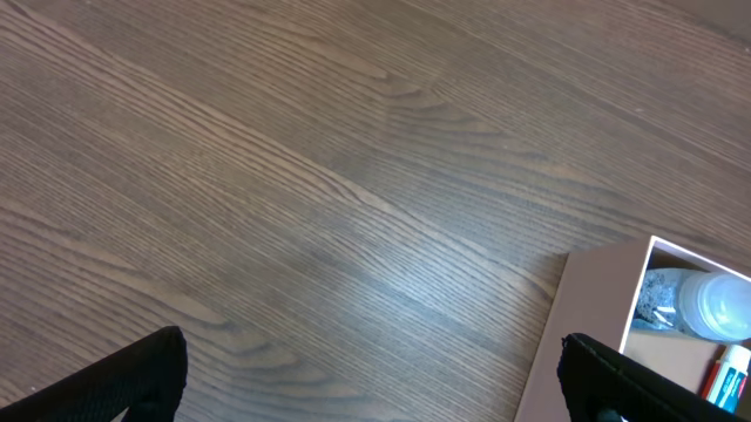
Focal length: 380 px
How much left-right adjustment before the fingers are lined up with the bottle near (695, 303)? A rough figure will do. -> 20 centimetres right
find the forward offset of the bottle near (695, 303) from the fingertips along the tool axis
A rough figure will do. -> 12 centimetres
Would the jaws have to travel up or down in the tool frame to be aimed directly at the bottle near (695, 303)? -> down
